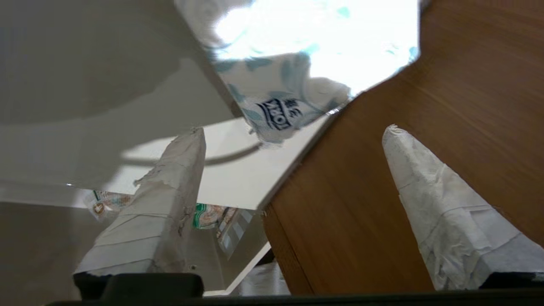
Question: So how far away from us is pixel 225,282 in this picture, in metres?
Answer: approx. 0.454 metres

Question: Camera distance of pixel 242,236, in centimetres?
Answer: approx. 43.2 centimetres

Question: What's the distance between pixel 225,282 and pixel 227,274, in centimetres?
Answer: approx. 1.5 centimetres

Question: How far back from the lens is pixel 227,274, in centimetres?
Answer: approx. 45.3 centimetres

